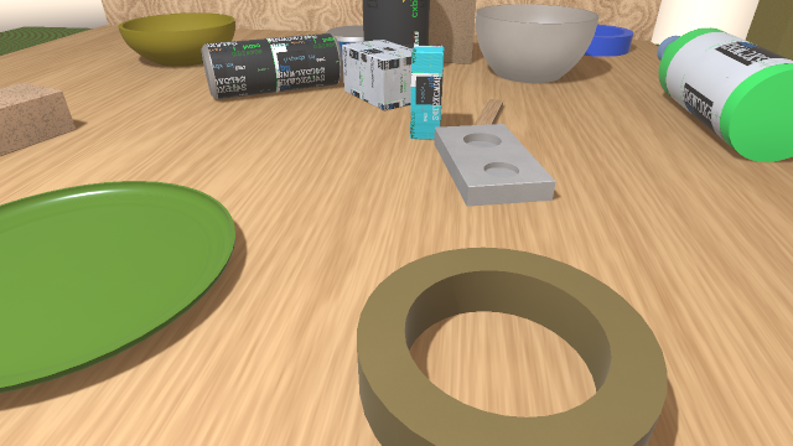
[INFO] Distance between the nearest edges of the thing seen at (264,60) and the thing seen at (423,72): 13.2 centimetres
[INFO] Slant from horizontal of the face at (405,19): 90 deg
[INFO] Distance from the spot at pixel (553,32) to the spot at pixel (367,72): 19.2 centimetres
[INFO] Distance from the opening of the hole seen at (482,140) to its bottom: 0.7 centimetres
